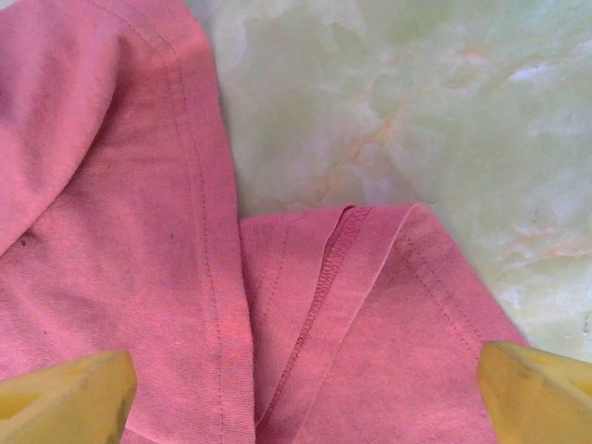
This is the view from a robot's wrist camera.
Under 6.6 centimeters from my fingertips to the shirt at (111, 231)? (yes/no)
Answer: No.
